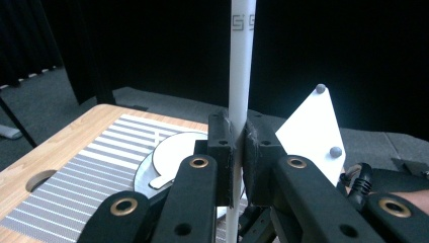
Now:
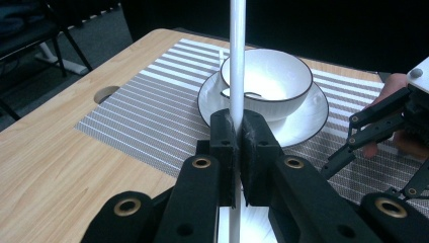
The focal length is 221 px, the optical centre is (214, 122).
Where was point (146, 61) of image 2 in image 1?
[86, 139]
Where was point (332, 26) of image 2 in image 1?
[262, 85]
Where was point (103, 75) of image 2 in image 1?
[39, 158]
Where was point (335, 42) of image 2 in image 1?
[267, 97]
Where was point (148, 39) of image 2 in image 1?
[89, 116]
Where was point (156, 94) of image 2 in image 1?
[95, 176]
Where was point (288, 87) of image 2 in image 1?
hidden
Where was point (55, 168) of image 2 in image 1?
out of view
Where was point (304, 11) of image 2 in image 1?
hidden
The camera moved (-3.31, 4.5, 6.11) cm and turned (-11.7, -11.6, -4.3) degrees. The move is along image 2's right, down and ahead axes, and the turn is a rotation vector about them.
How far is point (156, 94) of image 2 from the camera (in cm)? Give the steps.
Match in image 1: (95, 176)
Lens distortion: small
Without the rotation = (95, 176) rotated by (11.7, 11.6, 4.3) degrees = (148, 121)
Disparity in y = 121 - 94 = 27 px
Pixels from centre = 121 - 122 = -1 px
Depth = (focal length * move down - pixels from centre * move ahead) / disparity = (221 * 4.5 - (-1) * 6.11) / 27 = (994.5 - (-6.11)) / 27 = 1000.61 / 27 = 37.1 cm
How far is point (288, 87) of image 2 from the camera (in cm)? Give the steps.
Match in image 1: hidden, so can't triangulate
Estimated depth ≈ 30.4 cm
